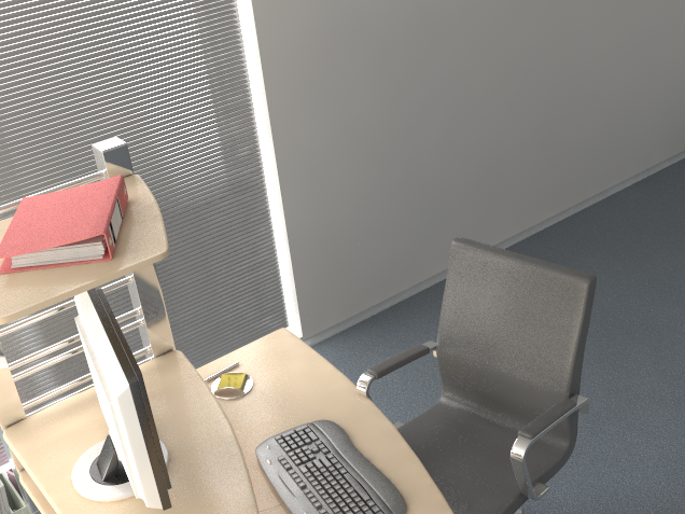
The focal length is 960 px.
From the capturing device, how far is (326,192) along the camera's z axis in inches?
165

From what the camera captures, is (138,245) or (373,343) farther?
(373,343)

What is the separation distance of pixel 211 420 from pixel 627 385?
6.68ft

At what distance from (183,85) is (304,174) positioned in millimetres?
671

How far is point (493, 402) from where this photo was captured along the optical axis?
10.0ft

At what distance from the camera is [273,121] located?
3894 millimetres

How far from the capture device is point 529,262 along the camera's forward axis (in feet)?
9.32

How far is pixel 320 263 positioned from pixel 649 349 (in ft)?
4.93

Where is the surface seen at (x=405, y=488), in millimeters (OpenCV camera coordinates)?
(167, 612, 2513)

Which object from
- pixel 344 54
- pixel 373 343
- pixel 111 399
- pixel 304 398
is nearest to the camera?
pixel 111 399

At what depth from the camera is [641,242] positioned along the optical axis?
492 centimetres

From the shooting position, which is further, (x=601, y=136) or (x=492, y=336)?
(x=601, y=136)

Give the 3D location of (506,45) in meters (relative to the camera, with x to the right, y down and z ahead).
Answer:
(0.78, -1.01, 4.54)

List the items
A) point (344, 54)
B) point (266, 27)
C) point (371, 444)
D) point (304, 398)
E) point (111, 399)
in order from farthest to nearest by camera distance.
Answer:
point (344, 54) → point (266, 27) → point (304, 398) → point (371, 444) → point (111, 399)

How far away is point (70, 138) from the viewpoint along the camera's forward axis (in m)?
3.48

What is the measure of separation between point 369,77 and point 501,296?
5.06 feet

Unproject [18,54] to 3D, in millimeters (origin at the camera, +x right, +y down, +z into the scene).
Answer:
(-1089, -682, 3273)

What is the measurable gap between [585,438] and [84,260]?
2.23 m

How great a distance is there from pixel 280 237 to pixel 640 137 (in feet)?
7.92

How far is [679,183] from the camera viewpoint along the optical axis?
17.9 feet

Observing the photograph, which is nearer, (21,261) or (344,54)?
(21,261)

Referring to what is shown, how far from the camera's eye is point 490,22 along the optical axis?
4.43 meters

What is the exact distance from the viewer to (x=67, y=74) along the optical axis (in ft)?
11.1
